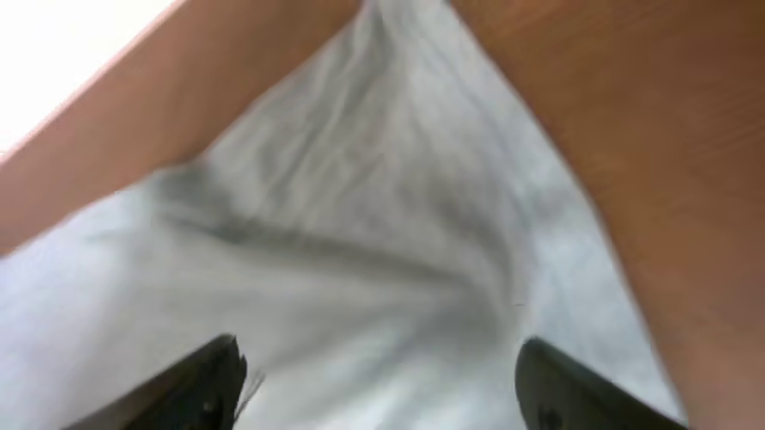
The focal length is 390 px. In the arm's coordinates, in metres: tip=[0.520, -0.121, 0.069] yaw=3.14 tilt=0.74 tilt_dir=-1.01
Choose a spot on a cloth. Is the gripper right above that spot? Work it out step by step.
Cloth: pixel (373, 237)
Going straight down, the gripper lands at: (454, 328)
Offset right in the image: about -0.036 m
Offset up in the image: about 0.038 m
Image right, in the arm's axes = (cos(yaw), sin(yaw)) = (cos(3.14), sin(3.14)) = (-1.000, 0.002)
Image up, in the arm's axes = (-sin(yaw), cos(yaw)) = (-0.002, -1.000)
Move = offset right * image right + offset up * image up = -0.036 * (-1.000, 0.002) + 0.038 * (-0.002, -1.000) = (0.036, -0.038) m
New position = tip + move = (0.520, -0.121) + (0.036, -0.038) = (0.556, -0.159) m
Length of the move = sqrt(0.036^2 + (-0.038)^2) = 0.052 m
Lined up (within 0.02 m)? 0.052 >= 0.02, so no
